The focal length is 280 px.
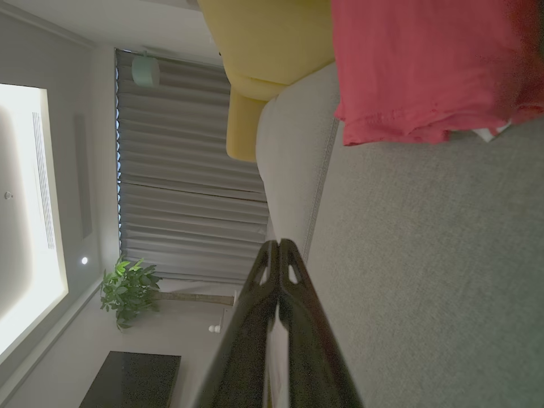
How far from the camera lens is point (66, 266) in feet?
10.431

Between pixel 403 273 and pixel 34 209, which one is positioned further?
pixel 34 209

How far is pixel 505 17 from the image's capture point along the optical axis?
10.3cm

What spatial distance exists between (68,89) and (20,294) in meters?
2.113

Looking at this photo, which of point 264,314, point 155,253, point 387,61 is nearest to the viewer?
point 264,314

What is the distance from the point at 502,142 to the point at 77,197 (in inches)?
158.03

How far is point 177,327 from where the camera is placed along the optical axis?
3.165 m

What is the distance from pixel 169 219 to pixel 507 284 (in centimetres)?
401.8

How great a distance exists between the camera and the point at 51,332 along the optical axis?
9.329ft

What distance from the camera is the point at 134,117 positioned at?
3.461 metres

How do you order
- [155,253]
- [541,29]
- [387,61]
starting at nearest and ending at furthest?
1. [541,29]
2. [387,61]
3. [155,253]

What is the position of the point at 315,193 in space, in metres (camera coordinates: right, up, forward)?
(0.092, 0.021, 0.586)

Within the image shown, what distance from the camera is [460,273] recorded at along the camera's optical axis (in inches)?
5.57

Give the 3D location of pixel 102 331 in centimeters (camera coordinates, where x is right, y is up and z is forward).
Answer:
(-187.0, -140.4, 296.7)

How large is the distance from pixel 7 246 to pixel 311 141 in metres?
3.130

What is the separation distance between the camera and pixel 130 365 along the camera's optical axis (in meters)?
2.529

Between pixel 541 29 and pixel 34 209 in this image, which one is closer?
pixel 541 29

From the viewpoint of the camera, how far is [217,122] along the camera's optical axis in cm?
354.4

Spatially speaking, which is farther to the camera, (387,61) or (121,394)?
(121,394)

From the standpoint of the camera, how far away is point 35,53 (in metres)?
2.422

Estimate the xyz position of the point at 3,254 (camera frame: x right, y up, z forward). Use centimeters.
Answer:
(-239.6, -44.3, 240.5)

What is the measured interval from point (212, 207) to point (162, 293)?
4.200ft

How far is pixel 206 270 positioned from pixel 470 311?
4.203 m
